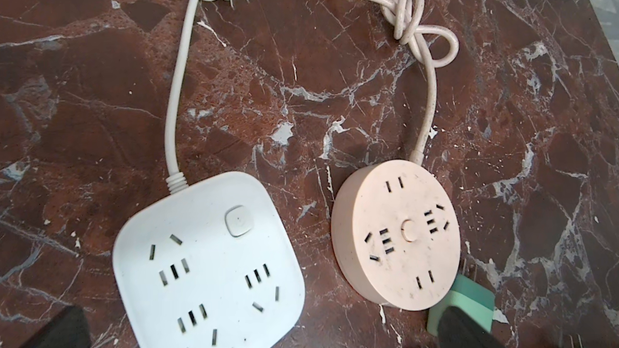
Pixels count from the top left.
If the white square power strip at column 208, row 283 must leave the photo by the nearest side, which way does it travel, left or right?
left
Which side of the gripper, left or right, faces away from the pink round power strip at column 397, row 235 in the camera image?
left
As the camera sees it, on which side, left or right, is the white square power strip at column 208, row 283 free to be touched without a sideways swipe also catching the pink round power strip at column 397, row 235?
left
